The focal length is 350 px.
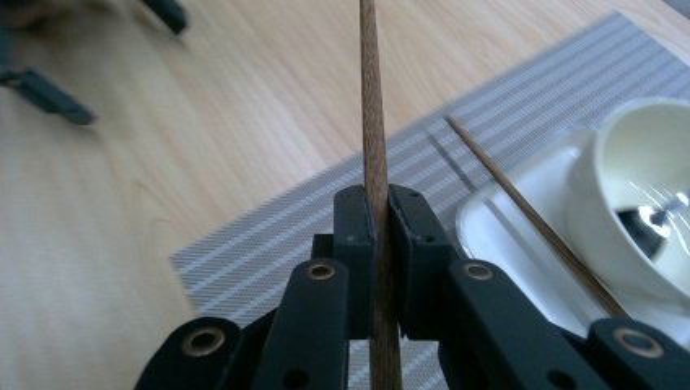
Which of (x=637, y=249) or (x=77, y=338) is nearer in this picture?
(x=637, y=249)

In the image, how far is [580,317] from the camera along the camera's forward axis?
0.211 m

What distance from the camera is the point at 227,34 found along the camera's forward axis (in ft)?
0.922

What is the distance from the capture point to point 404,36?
296 millimetres

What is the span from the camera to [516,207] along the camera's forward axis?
0.775ft

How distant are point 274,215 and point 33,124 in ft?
0.575

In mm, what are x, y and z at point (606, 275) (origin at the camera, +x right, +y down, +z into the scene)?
(140, 43, 187)

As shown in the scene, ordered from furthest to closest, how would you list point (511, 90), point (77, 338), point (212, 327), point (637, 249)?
point (511, 90), point (77, 338), point (637, 249), point (212, 327)

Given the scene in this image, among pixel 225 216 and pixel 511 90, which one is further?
pixel 511 90

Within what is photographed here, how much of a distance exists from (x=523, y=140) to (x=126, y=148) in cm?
28.0

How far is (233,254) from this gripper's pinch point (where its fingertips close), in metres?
0.125

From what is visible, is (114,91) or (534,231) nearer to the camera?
(534,231)

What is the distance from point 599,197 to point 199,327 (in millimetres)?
189

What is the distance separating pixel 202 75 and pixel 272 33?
0.067 meters

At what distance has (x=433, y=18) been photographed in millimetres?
309

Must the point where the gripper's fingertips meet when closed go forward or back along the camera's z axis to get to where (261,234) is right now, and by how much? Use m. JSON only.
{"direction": "forward", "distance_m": 0.104}

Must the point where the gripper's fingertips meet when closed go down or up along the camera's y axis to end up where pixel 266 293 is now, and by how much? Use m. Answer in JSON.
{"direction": "down", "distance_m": 0.048}

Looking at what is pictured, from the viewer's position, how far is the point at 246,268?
20.7cm

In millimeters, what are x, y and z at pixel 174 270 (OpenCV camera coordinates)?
(-98, 44, 204)

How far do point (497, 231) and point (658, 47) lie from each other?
0.844 feet

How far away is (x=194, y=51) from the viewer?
0.891 feet

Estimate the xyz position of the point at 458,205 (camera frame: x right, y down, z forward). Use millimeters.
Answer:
(77, 7, 236)

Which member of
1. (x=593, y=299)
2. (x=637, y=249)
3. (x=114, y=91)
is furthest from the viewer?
(x=114, y=91)

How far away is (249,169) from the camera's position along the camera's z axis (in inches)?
9.21

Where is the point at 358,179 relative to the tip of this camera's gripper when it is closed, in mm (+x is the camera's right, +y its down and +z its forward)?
(1, -19, 125)

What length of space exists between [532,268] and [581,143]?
0.110 meters

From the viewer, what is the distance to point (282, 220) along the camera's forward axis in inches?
8.71
